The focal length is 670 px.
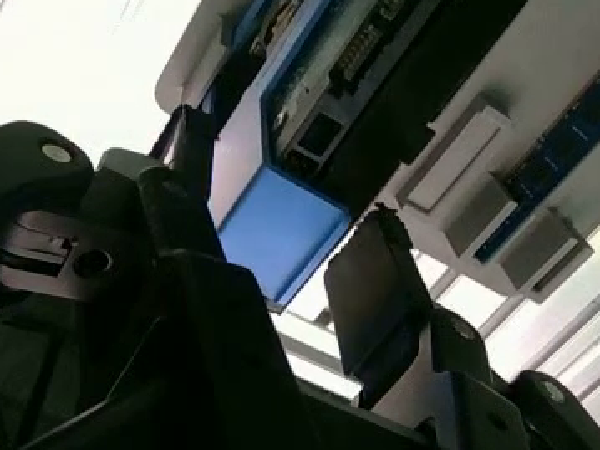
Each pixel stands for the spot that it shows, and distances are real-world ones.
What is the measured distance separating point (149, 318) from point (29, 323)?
1359mm

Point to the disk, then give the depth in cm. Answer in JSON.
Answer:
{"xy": [283, 238], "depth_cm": 13.7}

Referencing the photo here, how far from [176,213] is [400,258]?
5.2 centimetres

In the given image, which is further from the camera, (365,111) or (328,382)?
(328,382)

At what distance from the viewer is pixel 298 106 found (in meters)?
0.135

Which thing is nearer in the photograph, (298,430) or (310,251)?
(298,430)

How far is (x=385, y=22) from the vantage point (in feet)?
0.399

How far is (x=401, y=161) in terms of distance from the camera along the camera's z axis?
136mm

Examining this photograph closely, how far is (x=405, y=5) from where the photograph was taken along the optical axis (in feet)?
0.396

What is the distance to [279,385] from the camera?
0.077m

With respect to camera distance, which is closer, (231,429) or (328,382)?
(231,429)

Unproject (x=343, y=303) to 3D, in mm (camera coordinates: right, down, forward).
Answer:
(9, 17, 144)

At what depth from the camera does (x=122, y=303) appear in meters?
0.104

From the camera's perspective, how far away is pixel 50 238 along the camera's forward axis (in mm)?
96

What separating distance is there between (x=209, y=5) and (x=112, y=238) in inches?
7.33

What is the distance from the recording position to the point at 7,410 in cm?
118.9

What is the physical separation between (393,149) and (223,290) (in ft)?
0.194

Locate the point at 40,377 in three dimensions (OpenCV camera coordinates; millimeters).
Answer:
(-506, 298, 1251)
